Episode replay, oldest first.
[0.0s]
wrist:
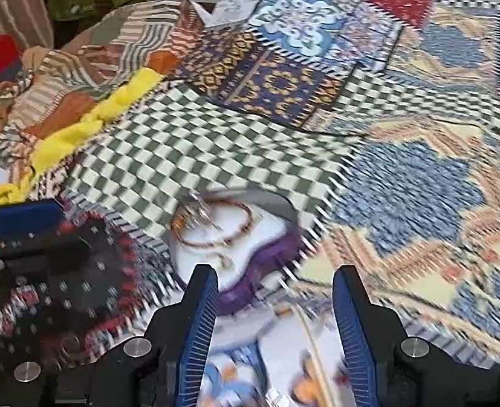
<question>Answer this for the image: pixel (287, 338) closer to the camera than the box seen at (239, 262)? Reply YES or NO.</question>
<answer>YES</answer>
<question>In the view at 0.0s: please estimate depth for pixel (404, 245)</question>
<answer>25.9 centimetres</answer>
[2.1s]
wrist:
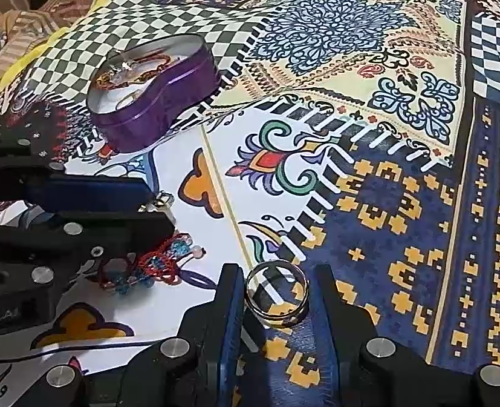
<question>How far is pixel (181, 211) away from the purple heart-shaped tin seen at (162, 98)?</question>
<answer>10.2 centimetres</answer>
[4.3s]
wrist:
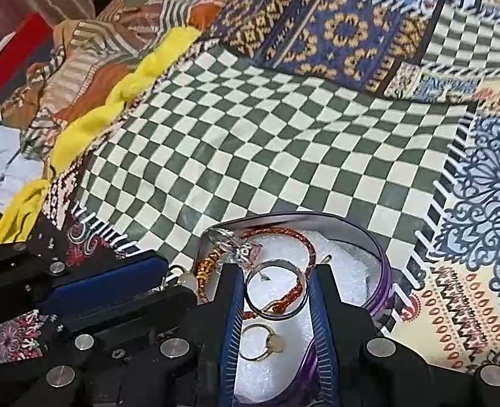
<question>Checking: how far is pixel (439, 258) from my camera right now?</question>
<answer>17.0 centimetres</answer>
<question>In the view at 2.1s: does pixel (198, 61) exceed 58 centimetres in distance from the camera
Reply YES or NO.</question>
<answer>NO</answer>
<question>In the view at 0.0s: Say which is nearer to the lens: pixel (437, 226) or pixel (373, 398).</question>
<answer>pixel (373, 398)</answer>
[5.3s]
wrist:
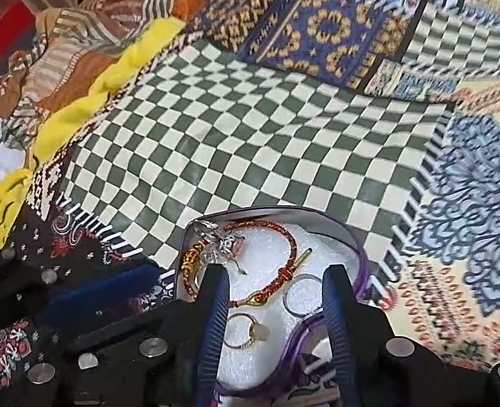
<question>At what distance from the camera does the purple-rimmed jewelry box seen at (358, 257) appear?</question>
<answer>16.6 centimetres</answer>
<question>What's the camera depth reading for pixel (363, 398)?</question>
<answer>6.8 centimetres</answer>
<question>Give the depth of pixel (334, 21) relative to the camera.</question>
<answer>31.9 centimetres</answer>
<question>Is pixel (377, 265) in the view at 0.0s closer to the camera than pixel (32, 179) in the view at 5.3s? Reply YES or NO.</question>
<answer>YES</answer>
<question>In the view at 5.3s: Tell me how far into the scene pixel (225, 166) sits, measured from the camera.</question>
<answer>24.8 centimetres</answer>
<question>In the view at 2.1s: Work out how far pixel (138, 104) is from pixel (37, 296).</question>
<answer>15.4 centimetres</answer>
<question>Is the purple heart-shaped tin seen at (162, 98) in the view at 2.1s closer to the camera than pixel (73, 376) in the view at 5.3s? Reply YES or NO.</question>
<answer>NO</answer>
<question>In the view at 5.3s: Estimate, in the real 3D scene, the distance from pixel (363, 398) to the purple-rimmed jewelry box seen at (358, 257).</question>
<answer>10.3 centimetres</answer>
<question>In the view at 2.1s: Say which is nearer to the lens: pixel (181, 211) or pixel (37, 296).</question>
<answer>pixel (37, 296)</answer>
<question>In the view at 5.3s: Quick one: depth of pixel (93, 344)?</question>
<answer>11.5 centimetres</answer>
